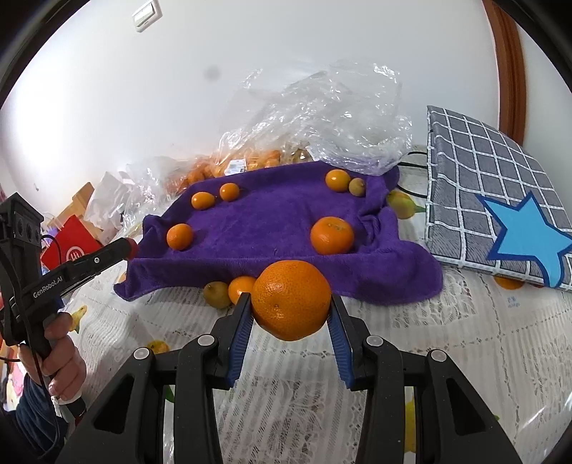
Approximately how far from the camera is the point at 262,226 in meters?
0.282

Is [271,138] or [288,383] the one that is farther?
[271,138]

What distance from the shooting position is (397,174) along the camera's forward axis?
280mm

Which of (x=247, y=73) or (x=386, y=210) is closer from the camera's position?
(x=386, y=210)

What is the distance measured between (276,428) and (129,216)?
482mm

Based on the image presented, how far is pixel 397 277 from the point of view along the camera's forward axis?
0.501 ft

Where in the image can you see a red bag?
(72, 246)

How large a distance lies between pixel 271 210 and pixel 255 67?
0.346 m

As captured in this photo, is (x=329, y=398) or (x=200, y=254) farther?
(x=200, y=254)

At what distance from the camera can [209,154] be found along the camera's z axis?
53.9 centimetres

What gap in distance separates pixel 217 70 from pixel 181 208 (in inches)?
13.49

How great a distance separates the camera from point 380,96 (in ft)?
0.763

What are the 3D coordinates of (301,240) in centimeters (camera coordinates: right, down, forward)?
(1.3, -0.3, 24.4)

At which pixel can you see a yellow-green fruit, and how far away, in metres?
(216, 293), 0.192 metres

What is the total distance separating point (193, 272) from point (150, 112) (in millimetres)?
569

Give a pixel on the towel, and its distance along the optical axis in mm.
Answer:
(272, 221), 285 mm

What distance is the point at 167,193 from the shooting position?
0.429 m

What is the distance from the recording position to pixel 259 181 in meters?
0.358

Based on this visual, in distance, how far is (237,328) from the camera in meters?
0.087

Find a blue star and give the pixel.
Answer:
(501,207)

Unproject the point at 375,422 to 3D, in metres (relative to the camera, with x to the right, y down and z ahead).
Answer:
(0.023, 0.047, 0.040)
